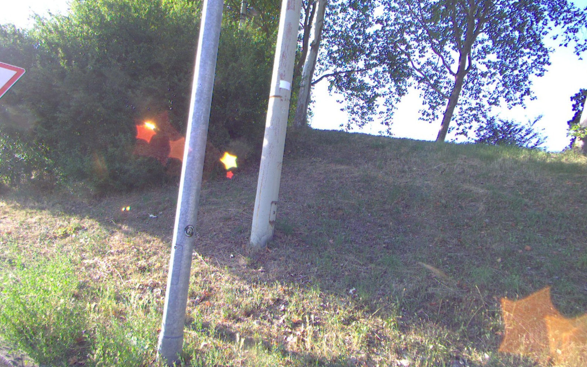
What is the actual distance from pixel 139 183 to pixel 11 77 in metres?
3.10

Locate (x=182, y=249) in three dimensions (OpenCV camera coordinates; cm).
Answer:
(-176, 101, 571)

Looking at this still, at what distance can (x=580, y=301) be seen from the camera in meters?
4.15

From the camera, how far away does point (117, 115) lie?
8.89 m

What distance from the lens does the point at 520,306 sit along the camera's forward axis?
4.00 metres

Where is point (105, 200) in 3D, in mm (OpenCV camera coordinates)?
(-4332, 379, 8294)

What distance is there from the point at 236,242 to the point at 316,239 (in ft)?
4.22

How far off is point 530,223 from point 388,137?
24.4 feet

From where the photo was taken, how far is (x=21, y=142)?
29.9 ft

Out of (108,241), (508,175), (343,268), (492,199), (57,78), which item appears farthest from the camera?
(508,175)

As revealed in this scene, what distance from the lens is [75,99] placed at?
829 centimetres

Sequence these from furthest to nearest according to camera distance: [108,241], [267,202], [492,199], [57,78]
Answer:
[57,78]
[492,199]
[108,241]
[267,202]

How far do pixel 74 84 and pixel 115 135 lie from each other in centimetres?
146

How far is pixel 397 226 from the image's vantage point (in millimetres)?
6560

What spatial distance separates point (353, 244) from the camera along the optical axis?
582 cm

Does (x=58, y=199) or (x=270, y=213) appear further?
(x=58, y=199)

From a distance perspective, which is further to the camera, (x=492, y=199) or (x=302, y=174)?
(x=302, y=174)

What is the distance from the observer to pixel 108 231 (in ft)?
21.7

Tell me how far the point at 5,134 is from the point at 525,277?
37.0 ft

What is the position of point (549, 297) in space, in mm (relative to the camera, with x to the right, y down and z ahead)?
(2974, 1273, 4257)

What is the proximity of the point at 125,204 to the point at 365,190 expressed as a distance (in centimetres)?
534

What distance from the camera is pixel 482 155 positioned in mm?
10226
